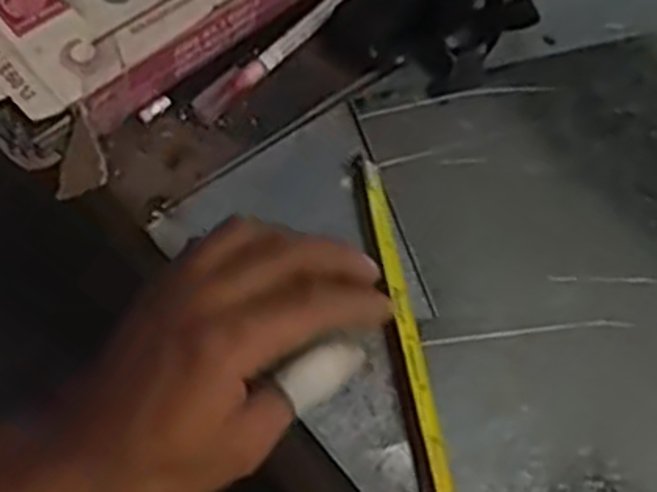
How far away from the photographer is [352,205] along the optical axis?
46.1 cm

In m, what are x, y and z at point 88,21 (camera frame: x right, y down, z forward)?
(-0.121, -0.113, 0.464)

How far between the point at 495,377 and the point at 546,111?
0.16 meters

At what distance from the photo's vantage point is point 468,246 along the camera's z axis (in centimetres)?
44.8

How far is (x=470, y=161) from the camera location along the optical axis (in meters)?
0.47

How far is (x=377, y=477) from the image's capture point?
1.288ft

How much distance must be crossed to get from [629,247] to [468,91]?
0.13 m

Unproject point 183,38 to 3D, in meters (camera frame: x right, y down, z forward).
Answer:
(-0.075, -0.107, 0.476)

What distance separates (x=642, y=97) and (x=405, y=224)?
0.16 m

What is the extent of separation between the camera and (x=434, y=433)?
1.298 ft

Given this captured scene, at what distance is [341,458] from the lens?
0.39m

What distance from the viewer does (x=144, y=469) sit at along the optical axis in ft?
1.14

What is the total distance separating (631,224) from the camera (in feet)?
1.51

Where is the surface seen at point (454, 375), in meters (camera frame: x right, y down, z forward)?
(0.060, 0.062, 0.425)

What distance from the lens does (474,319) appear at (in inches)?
17.10
